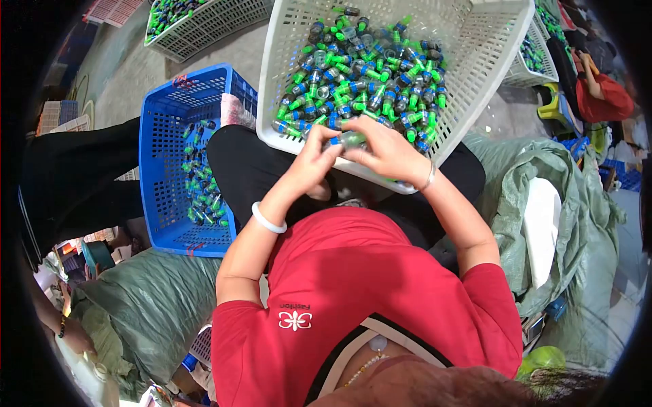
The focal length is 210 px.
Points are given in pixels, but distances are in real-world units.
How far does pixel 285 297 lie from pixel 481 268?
0.297m

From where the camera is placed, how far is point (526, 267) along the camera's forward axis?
34.6 centimetres

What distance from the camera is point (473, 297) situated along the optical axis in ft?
0.726

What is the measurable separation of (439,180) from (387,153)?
0.100 m

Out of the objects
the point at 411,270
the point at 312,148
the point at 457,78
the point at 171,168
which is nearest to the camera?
the point at 411,270

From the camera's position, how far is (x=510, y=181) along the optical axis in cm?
34.0

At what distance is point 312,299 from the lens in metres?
0.236

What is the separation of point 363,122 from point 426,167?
0.121 meters

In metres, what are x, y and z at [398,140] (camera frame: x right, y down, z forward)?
(0.092, -0.101, 0.303)

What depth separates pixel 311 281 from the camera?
10.05 inches

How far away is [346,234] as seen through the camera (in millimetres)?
366

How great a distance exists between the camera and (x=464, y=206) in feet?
1.061

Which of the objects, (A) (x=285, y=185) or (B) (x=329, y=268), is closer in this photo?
(B) (x=329, y=268)

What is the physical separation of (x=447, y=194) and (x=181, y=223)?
985mm

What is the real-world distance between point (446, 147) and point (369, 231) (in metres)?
0.253

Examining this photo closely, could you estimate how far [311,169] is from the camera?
1.028ft

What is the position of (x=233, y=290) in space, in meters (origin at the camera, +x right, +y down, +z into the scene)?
(-0.180, 0.145, 0.303)

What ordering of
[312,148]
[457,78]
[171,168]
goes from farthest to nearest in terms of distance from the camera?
1. [171,168]
2. [457,78]
3. [312,148]

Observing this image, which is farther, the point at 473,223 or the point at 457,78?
the point at 457,78

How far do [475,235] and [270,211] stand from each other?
1.187 feet

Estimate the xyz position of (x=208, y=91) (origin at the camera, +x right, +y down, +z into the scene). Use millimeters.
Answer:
(-525, -460, 626)

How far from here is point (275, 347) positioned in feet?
0.581

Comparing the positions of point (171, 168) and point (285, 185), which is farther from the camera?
point (171, 168)
